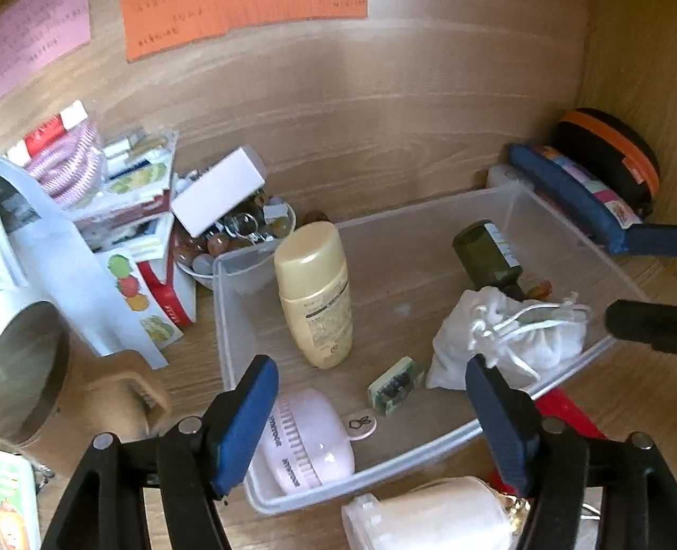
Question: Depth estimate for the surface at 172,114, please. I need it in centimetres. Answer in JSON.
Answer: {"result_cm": 23}

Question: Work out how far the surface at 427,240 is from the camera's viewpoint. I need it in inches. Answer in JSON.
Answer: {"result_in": 10}

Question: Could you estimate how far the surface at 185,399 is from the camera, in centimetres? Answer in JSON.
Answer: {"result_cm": 22}

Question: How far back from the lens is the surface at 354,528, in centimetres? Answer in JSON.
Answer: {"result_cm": 11}

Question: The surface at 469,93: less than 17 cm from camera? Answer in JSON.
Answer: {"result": false}

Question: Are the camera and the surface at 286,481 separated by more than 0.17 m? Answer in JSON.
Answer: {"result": false}

